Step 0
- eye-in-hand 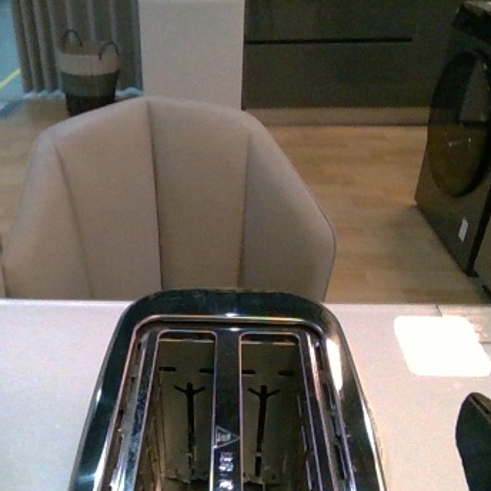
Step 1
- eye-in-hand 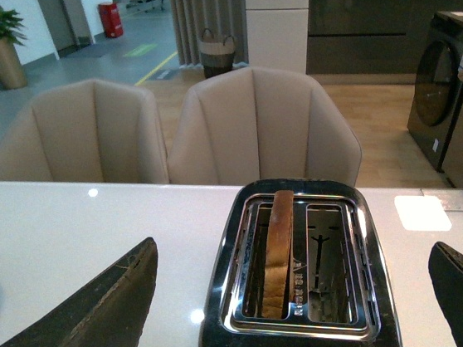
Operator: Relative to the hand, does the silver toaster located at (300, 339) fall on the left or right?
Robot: Right
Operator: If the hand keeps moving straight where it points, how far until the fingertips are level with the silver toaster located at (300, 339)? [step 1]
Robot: About 7.1 centimeters
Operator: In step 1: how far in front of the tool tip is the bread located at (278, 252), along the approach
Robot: About 13.0 centimeters
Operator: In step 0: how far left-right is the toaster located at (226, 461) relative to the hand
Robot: Right 1.7 centimeters
